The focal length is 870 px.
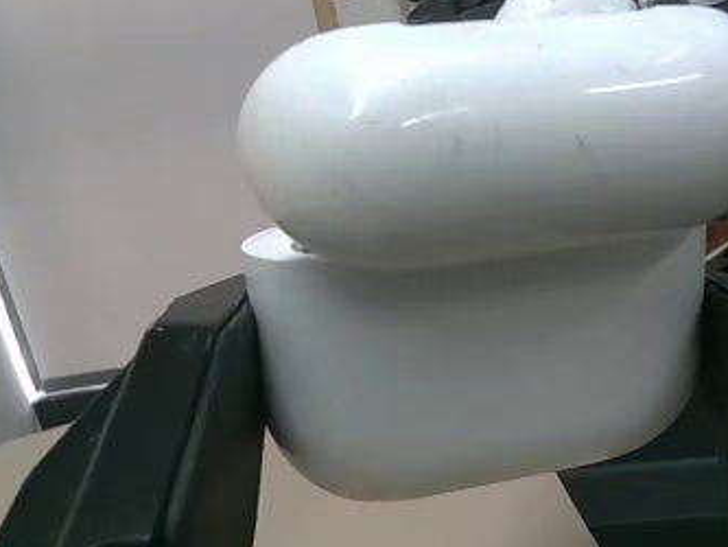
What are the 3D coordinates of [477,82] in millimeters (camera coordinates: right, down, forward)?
(10, -16, 71)

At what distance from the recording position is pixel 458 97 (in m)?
0.071

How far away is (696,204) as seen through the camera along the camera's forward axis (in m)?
0.078

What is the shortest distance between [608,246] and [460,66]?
2.6cm

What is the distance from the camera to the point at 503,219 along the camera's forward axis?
75 mm

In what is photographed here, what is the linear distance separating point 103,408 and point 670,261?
5.6cm

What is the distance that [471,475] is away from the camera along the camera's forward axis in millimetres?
93

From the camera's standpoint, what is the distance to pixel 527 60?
7.2 cm

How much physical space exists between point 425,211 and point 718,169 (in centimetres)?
2.7

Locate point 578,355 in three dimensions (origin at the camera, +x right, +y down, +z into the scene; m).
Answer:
(0.022, 0.009, 0.089)

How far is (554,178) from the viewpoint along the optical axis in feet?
0.242

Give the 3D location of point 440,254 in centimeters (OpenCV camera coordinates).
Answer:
(0.7, -0.2, 7.8)

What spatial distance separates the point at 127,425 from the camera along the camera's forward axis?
6.9 centimetres

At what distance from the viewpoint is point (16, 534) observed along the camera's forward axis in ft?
0.204

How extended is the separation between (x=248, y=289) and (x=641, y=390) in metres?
0.043

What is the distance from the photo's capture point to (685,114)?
2.88 inches

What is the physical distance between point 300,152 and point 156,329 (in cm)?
2.5
